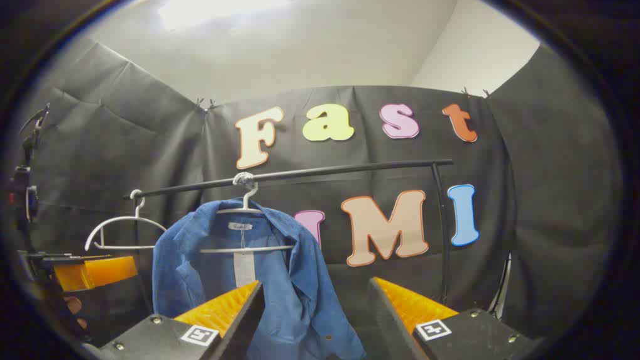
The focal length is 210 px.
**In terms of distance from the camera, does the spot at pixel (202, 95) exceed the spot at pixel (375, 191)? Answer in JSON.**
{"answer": true}

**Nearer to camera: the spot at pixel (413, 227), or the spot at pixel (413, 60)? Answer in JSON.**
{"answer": "spot at pixel (413, 227)"}

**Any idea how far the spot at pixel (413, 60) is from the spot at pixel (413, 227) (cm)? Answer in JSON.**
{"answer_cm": 185.4}

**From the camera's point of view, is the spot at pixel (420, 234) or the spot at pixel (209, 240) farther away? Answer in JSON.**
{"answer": "spot at pixel (420, 234)"}

